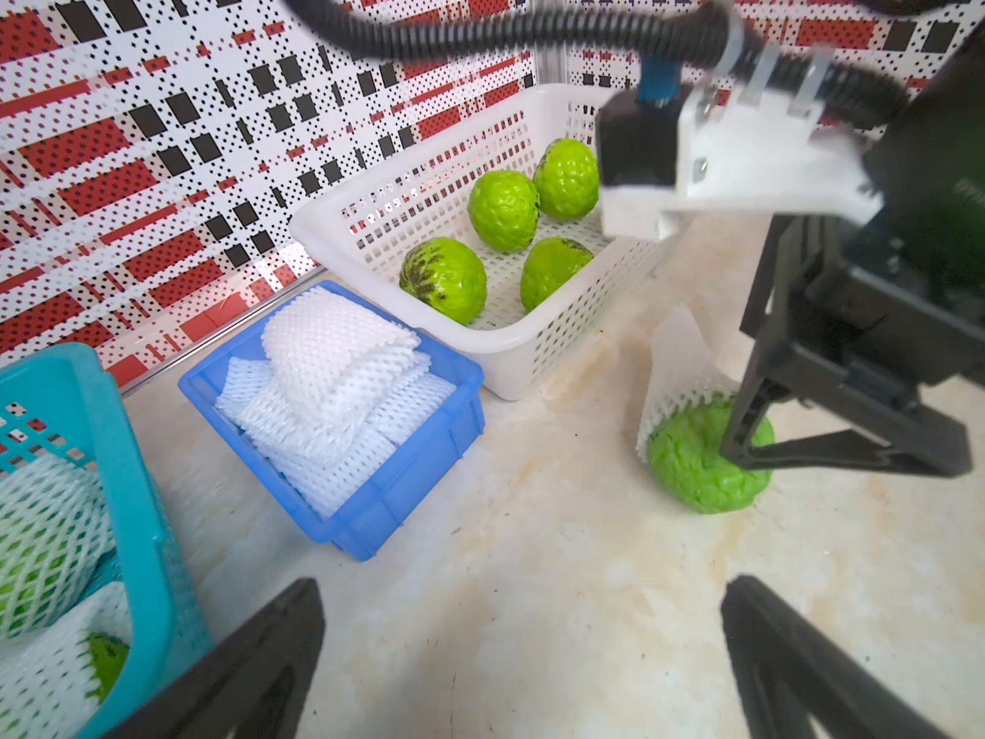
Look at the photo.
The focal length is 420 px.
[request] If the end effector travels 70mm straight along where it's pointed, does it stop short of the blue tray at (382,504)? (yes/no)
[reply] Yes
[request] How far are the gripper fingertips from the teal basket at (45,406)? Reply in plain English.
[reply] I'd put it at 355mm.
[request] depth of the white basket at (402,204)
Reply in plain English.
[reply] The white basket at (402,204) sits about 411mm away.
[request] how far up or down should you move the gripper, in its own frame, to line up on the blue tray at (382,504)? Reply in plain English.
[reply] You'd move 91mm down.
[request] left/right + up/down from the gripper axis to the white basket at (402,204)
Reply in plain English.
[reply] Move 118mm to the left and 35mm up.
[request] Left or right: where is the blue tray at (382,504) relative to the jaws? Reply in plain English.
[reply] Left!
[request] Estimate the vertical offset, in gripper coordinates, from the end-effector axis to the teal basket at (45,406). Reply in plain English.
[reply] Shift 56mm down.
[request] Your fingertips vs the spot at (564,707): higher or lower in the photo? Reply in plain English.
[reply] The fingertips are higher in the photo.
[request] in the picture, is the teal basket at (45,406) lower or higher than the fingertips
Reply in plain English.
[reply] In the picture, the teal basket at (45,406) appears higher than the fingertips.
